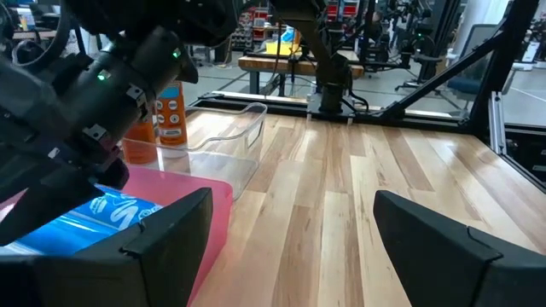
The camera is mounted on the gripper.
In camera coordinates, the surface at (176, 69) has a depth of 26.1 cm.
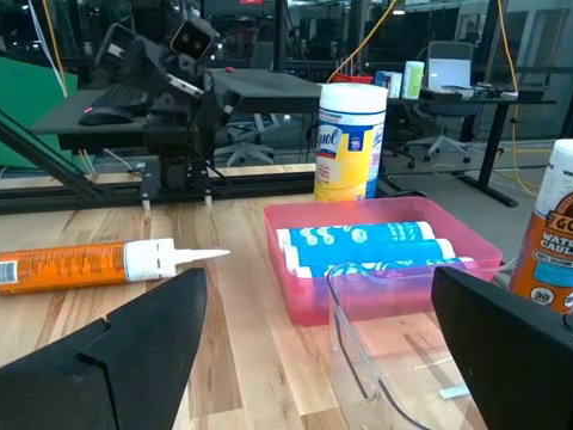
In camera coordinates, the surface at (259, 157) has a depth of 356.8 cm.
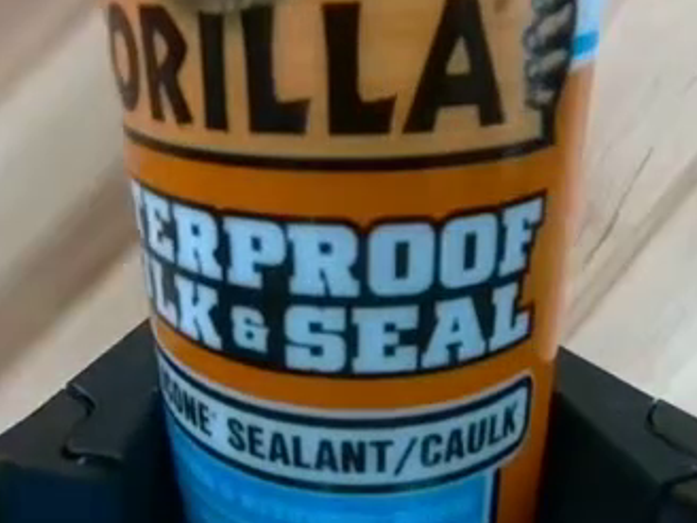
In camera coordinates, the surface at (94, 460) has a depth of 6.0 cm.
